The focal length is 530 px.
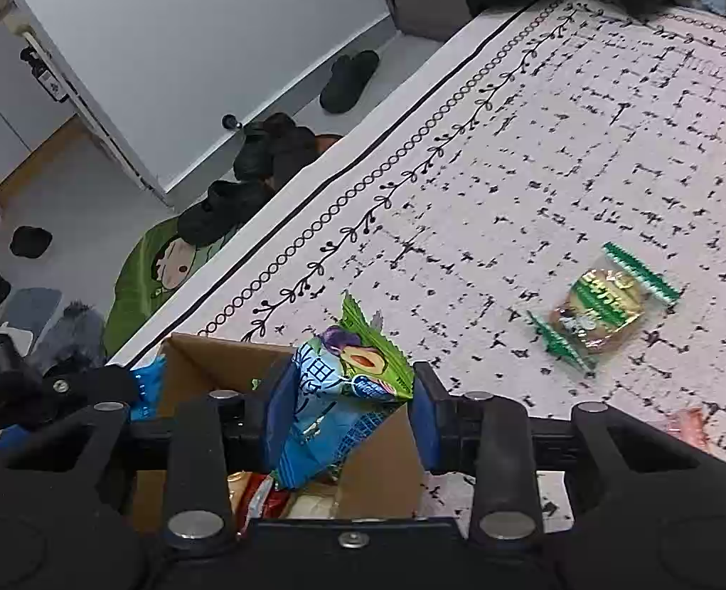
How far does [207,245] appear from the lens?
1.229 m

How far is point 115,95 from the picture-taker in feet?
3.719

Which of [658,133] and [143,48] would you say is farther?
[143,48]

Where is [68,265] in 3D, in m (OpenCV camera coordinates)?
(-0.899, -0.073, 1.448)

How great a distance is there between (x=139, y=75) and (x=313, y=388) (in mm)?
1278

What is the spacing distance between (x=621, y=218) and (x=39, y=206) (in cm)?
207.9

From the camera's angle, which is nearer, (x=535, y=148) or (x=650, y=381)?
(x=650, y=381)

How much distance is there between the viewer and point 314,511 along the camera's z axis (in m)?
0.270

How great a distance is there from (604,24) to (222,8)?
106.3 centimetres

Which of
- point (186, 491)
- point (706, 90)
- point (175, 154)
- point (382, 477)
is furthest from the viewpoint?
point (175, 154)

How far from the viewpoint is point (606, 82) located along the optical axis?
1.333 feet

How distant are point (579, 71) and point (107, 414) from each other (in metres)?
0.478

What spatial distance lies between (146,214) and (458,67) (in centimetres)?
118.3

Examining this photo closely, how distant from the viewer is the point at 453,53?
1.747ft

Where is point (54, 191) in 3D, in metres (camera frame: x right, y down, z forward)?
(-1.218, -0.383, 1.815)

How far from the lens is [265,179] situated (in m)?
1.258

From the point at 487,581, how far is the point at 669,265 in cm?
31.7

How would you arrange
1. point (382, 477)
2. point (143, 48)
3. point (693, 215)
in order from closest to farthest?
point (382, 477), point (693, 215), point (143, 48)

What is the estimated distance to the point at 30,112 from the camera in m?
1.934

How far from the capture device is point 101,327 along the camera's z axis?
1.202m

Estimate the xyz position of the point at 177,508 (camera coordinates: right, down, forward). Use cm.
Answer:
(-2.4, 2.8, 6.2)

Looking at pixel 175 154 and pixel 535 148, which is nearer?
pixel 535 148

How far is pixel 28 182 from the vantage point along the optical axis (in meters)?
2.000
